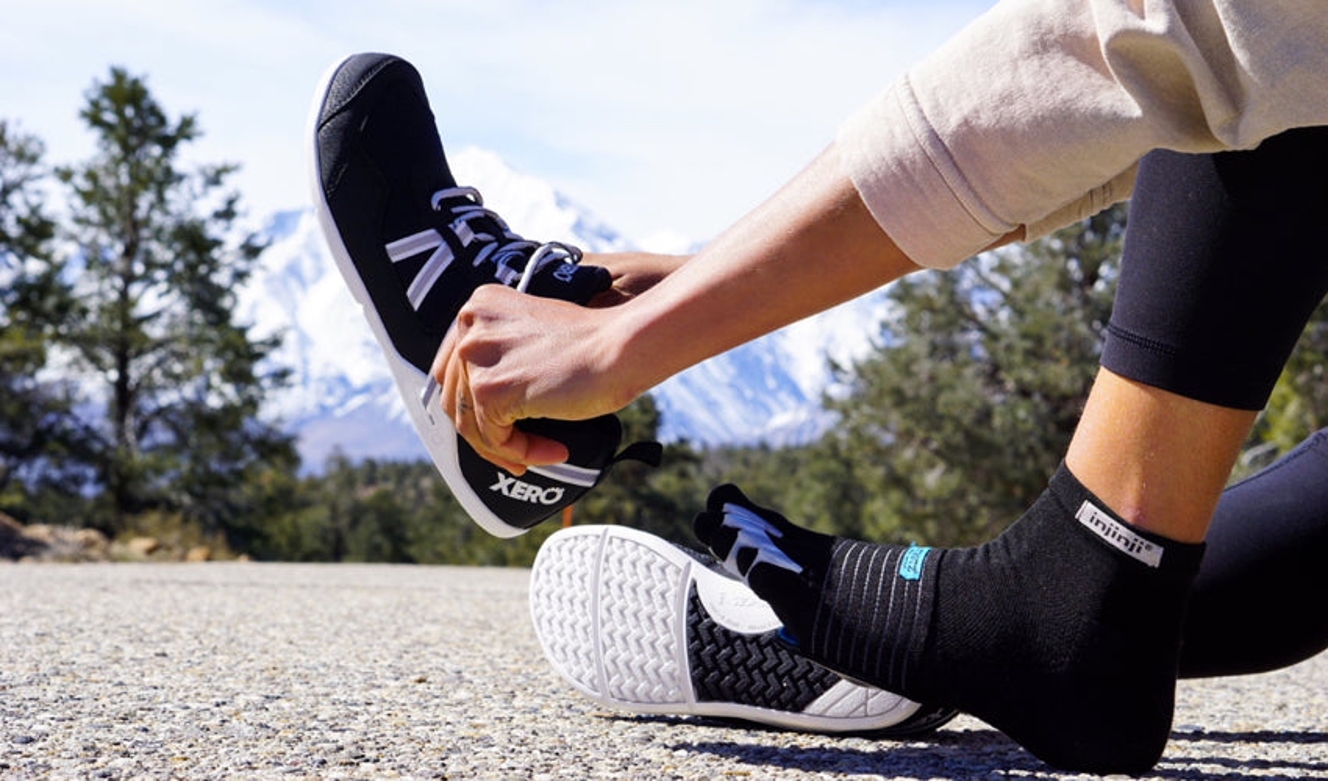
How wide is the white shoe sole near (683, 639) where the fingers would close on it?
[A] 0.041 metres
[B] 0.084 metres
[B]
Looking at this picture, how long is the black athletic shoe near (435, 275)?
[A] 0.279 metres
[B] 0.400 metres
[A]
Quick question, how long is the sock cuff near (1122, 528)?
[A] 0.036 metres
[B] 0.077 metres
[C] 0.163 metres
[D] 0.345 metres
[B]
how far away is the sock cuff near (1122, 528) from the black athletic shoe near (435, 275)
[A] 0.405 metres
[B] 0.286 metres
[A]
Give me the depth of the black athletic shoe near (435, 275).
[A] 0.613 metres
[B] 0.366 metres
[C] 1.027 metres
[C]
